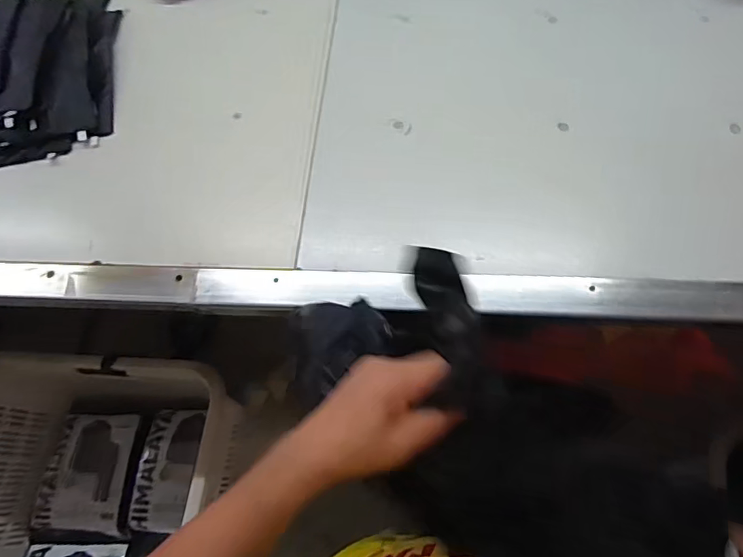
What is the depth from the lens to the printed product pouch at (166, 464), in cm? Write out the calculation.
Opposite edges: (180, 410), (154, 534)
Real size across the view ~ 30.0 cm
Size in pixels = sqrt((180 - 154)**2 + (534 - 410)**2) = 127 px
Focal length ~ 480 px
Distance from the camera = focal length * real size / size in pixels = 480 * 30.0 / 127 = 113.4 cm
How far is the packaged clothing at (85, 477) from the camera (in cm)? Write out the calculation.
Opposite edges: (83, 414), (83, 540)
Real size across the view ~ 29.4 cm
Size in pixels = 540 - 414 = 126 px
Distance from the camera = focal length * real size / size in pixels = 480 * 29.4 / 126 = 112.0 cm
